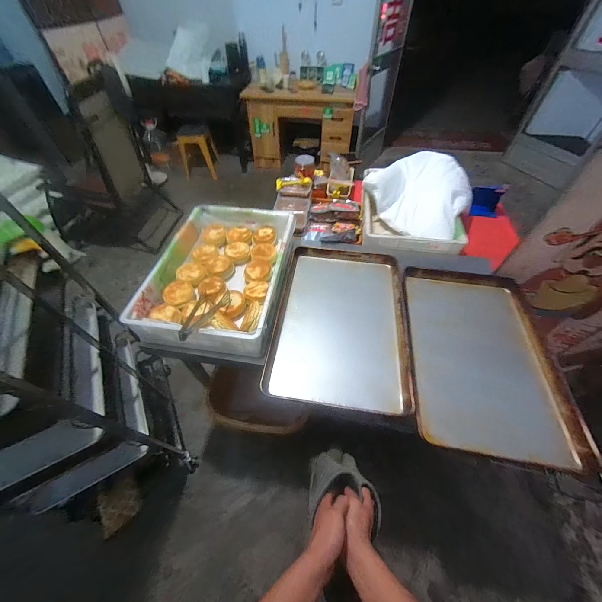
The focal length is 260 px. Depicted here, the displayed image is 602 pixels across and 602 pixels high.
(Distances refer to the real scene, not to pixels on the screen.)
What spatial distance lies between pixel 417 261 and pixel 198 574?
5.463ft

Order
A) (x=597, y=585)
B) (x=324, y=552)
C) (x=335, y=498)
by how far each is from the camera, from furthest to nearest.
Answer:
(x=597, y=585), (x=335, y=498), (x=324, y=552)

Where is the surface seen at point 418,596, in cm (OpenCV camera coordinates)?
(47.8, 120.2, 106.5)

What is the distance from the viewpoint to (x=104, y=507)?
109.1cm

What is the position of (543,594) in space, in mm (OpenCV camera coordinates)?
(976, 1182, 1053)

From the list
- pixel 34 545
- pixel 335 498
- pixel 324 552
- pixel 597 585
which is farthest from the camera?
pixel 597 585

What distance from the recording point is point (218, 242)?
1081 millimetres

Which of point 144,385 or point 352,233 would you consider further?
point 144,385

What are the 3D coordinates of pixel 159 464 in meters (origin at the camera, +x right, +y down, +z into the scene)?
(-0.676, 0.782, 1.252)

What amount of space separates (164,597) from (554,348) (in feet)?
6.528

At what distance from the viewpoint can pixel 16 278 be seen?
2.742 feet

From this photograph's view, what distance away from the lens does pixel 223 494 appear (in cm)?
130.2

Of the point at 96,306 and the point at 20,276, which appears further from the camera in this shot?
the point at 96,306

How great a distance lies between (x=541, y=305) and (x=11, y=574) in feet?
7.193

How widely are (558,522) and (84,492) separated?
2.042m

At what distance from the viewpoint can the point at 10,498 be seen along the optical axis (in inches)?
32.63

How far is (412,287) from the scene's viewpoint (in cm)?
98.4

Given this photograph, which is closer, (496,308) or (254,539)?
(496,308)

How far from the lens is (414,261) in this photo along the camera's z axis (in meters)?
1.152

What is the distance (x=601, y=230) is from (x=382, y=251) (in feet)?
2.181

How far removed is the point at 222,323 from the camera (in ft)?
2.522

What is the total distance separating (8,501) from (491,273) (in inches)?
73.28

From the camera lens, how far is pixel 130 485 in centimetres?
116.6
